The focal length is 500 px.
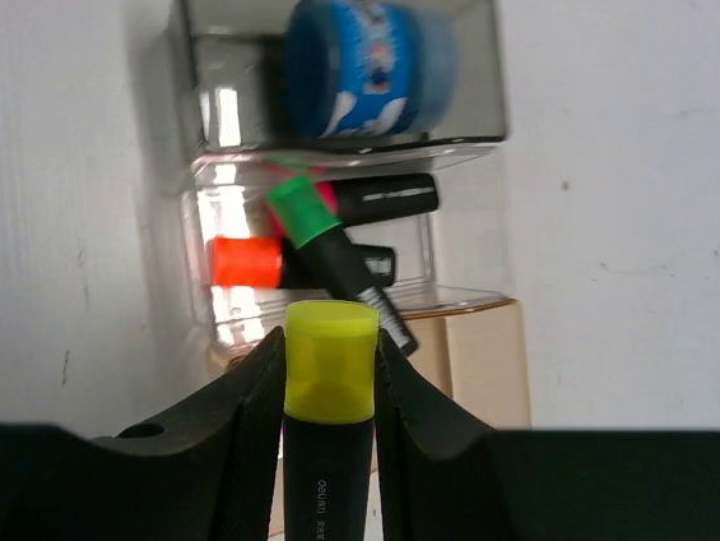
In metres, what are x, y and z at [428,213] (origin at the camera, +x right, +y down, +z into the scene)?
(0.044, -0.036, 0.324)

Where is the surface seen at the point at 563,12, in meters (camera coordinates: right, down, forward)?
(0.152, -0.192, 0.376)

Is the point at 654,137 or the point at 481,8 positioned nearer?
the point at 481,8

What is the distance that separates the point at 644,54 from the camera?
0.42m

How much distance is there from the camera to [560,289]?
1.232 ft

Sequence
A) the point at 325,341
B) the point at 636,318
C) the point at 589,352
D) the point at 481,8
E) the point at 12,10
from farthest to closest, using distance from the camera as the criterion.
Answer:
the point at 636,318
the point at 589,352
the point at 481,8
the point at 12,10
the point at 325,341

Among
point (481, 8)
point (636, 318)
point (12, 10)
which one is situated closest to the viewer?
point (12, 10)

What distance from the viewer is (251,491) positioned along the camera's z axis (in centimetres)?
9.1

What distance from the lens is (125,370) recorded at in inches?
9.61

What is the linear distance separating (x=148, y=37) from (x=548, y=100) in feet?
0.89

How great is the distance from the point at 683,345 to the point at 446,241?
272mm

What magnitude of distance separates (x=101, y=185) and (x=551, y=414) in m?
0.34

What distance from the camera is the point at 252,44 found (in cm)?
27.2

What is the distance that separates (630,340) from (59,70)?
433 mm

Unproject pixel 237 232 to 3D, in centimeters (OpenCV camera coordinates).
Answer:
(-6.6, -2.0, 26.9)

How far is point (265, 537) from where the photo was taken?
106mm

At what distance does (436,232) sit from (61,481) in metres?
0.30

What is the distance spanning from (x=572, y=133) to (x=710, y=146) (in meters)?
0.18

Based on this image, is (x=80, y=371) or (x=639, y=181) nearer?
(x=80, y=371)

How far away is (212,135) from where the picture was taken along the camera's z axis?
26.2 cm

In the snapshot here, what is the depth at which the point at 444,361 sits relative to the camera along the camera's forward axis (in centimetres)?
30.4

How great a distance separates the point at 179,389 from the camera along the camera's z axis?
25.5cm
